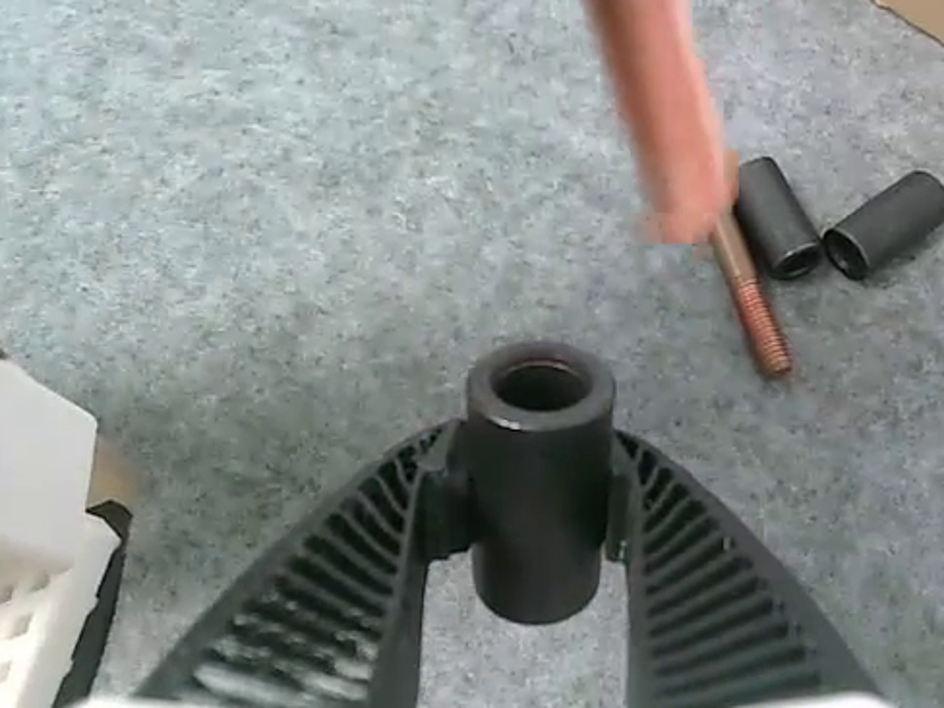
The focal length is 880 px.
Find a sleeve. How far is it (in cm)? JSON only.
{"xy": [538, 529], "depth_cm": 11.7}
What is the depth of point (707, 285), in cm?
26.0
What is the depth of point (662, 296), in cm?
25.9
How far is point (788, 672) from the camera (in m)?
0.085
